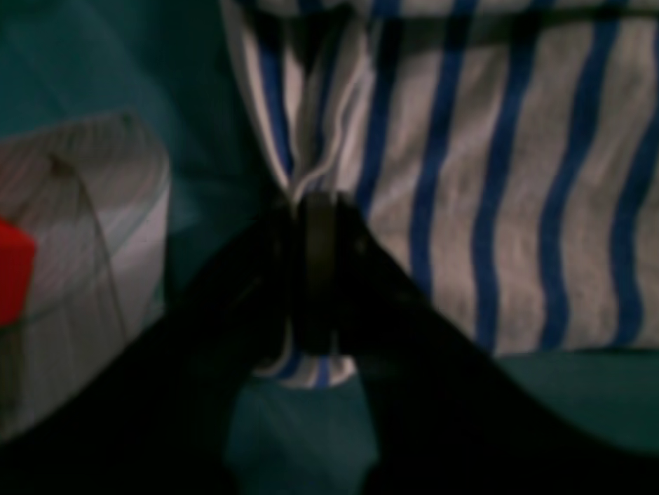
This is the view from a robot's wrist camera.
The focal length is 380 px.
1. How far away from the viewer does the surface at (73, 48) sit? A rough figure will do. Say it as you would aloud.
eleven centimetres
2. Can you tell how far the surface at (230, 197) is from the camera? A rough figure will do. Say it as you would aloud.
twelve centimetres
3. How far back from the lens is the surface at (397, 164)? A rough figure will do. Say it as you would aloud.
eleven centimetres
4. Compute the depth of the surface at (248, 173) in camera coordinates. A rough figure will do. Say it as you would aloud.
eleven centimetres
5. Let me check the distance from the surface at (48, 132) to the surface at (230, 197). A rough figure will do. Say it as you would aloud.
six centimetres
6. Now find how far the surface at (248, 173) is from the surface at (397, 164). A rough figure will do. Say it as you would aloud.
four centimetres
